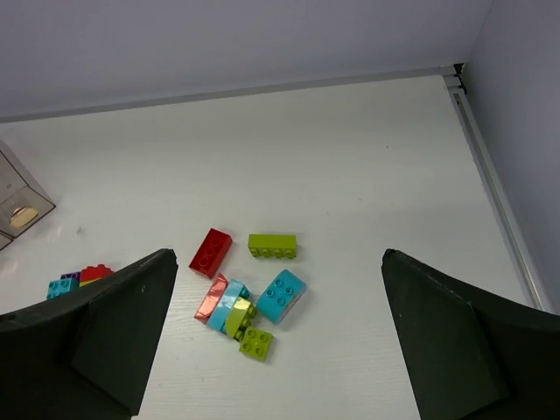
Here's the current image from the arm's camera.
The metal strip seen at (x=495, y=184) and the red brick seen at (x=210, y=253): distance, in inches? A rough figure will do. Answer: I get 17 in.
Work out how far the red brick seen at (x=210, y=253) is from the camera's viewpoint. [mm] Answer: That's 478 mm.
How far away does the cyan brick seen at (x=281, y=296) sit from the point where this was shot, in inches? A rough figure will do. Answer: Roughly 16 in.
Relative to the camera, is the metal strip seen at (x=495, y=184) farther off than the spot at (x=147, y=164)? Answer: no
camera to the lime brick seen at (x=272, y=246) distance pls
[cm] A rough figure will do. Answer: Looks like 45 cm.
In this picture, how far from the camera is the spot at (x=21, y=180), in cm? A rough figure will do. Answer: I'd say 53 cm.
